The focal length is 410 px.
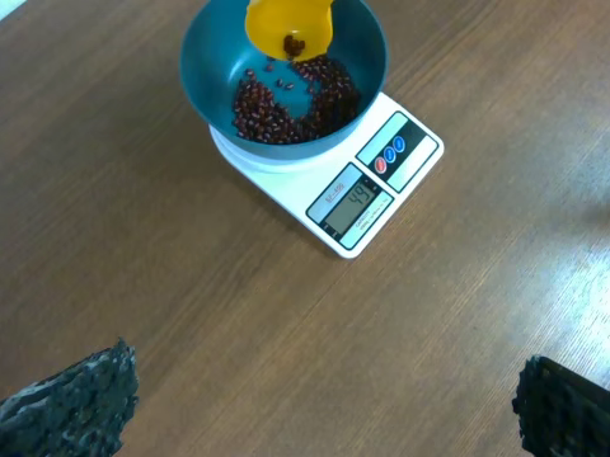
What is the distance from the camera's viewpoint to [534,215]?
0.39 meters

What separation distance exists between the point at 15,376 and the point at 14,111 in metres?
0.27

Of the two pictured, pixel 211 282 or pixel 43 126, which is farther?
pixel 43 126

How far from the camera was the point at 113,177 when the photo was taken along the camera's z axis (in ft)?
1.41

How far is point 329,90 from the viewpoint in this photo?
39.3 centimetres

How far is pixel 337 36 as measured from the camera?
1.278 feet

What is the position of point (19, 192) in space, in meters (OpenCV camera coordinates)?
(-0.286, -0.036, 0.432)

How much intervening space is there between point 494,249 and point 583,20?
29.9 cm

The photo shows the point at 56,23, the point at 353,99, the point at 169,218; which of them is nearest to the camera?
the point at 353,99

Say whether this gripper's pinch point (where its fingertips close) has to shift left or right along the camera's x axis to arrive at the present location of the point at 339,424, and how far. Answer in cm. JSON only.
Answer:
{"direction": "right", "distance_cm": 2.5}

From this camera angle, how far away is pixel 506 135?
1.365ft

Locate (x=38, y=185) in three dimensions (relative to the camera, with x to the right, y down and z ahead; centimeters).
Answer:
(-26.8, -4.3, 43.3)

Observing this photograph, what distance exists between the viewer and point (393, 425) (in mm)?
350

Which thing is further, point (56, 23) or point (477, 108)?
point (56, 23)

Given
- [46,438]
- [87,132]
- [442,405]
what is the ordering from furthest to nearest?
[87,132], [442,405], [46,438]

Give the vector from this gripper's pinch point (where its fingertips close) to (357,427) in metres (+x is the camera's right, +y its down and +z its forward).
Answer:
(0.040, 0.138, 0.257)

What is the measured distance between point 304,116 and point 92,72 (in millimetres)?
254

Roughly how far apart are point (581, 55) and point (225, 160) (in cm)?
40.8

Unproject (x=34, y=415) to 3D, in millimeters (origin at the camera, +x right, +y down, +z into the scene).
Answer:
(-43, 30, 69)

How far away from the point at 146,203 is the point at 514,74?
1.350 ft

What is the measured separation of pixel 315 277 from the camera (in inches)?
15.31

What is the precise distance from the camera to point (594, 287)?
1.214 ft

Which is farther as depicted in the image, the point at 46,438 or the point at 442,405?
the point at 442,405

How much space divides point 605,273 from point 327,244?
268mm

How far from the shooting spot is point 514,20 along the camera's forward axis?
453 millimetres

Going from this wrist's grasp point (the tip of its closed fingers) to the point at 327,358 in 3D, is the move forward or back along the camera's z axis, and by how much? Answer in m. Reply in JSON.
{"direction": "forward", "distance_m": 0.274}

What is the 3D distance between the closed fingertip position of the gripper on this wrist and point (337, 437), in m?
0.29
